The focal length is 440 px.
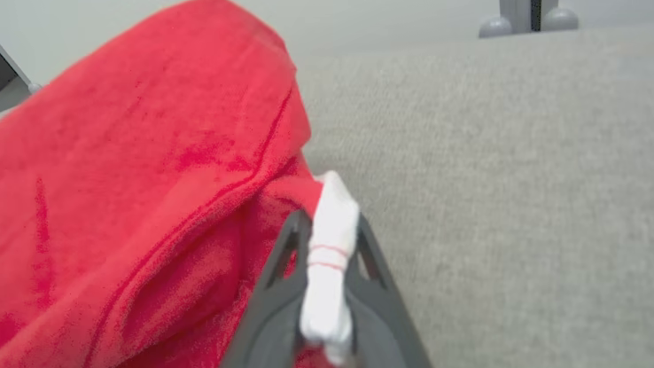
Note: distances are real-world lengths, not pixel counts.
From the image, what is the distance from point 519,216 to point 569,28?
44.4 cm

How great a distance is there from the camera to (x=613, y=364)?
11.0 centimetres

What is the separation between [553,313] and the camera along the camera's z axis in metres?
0.125

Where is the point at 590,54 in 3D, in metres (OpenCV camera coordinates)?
(0.140, -0.069, 0.229)

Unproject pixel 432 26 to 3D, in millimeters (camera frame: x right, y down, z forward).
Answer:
(133, -201, 557)

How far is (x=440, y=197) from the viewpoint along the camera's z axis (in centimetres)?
17.2

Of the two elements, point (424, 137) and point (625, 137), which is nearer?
point (625, 137)

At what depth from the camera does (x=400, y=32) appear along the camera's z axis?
1.887 feet

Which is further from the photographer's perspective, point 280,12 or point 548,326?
point 280,12

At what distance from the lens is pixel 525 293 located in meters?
0.132

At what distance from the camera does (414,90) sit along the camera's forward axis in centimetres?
24.7

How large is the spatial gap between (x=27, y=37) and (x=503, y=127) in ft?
3.115

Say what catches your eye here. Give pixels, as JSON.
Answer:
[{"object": "white hem", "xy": [329, 275]}, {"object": "garment", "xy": [59, 275]}]

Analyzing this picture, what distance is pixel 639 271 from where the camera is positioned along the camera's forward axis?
12.6 centimetres

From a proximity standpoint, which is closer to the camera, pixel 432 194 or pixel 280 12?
pixel 432 194

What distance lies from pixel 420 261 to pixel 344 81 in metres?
0.158

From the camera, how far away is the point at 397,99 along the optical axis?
0.241 m

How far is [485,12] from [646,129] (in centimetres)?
40.6
